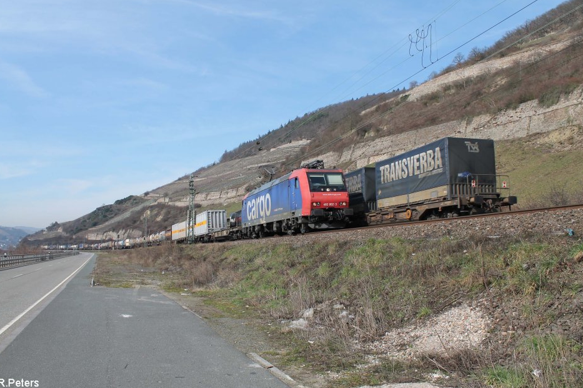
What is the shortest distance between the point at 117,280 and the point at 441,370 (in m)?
19.4

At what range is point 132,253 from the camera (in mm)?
54787

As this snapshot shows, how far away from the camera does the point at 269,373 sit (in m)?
6.28

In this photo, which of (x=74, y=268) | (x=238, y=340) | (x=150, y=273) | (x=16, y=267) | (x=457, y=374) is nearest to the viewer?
(x=457, y=374)

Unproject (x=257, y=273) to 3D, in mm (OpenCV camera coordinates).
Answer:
(-1251, 2939, 16836)

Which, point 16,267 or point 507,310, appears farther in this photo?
point 16,267

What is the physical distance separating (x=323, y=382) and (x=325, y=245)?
9560mm

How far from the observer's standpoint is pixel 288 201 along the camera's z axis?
24.8 meters

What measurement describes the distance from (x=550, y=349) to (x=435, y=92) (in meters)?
66.1

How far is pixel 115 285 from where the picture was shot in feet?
62.6

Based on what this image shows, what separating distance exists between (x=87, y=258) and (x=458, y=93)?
55.2 metres

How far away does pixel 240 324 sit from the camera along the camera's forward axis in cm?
1020

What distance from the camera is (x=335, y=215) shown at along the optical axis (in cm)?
2276

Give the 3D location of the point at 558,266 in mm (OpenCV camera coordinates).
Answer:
(3916, 1062, 6654)

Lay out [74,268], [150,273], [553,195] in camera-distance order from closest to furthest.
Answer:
[553,195] < [150,273] < [74,268]

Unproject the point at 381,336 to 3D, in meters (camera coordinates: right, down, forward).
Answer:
(1.53, 2.43, 7.75)

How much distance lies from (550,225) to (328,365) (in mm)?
7111

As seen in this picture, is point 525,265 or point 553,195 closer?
point 525,265

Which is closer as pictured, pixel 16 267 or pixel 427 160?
pixel 427 160

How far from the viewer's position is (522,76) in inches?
2005

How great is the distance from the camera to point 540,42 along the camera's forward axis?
64.5 metres

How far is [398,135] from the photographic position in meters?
56.1

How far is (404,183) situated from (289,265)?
29.5 feet
